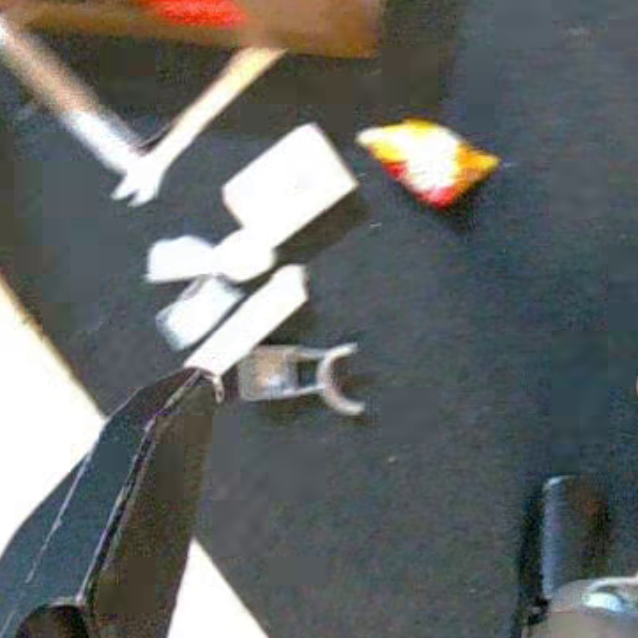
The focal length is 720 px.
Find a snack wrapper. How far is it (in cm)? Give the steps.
Pixel: (425, 161)
Endpoints: (371, 127), (475, 188)
Span in the image = √((475 − 371)² + (188 − 127)²) = 121 px
Physical span ≈ 12.0 cm
Depth = focal length × physical span / span in the image = 720 × 12.0 / 121 = 71.4 cm
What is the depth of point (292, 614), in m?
0.695
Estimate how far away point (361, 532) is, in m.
0.691
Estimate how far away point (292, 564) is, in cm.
70.0
